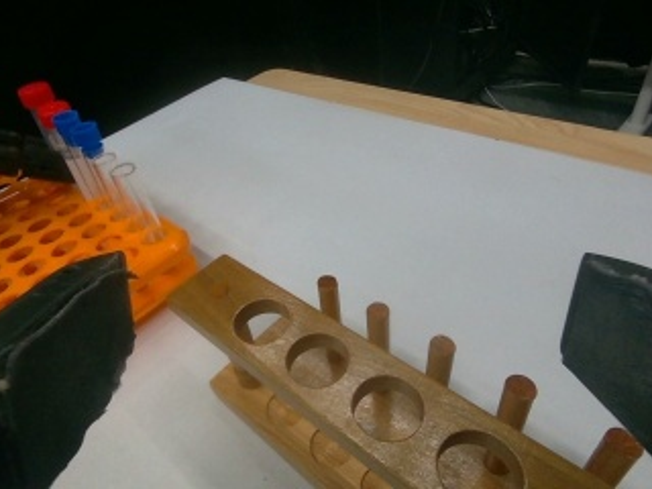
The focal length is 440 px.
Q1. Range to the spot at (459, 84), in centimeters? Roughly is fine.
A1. Approximately 171 cm.

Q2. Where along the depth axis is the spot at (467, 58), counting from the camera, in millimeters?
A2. Its depth is about 1697 mm.

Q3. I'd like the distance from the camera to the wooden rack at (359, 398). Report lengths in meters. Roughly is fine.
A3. About 0.15 m from the camera.

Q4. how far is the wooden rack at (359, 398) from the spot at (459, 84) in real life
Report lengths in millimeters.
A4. Close to 1763 mm.

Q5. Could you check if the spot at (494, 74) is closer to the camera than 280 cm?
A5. yes

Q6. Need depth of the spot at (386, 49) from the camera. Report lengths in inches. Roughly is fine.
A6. It's about 61 in away.

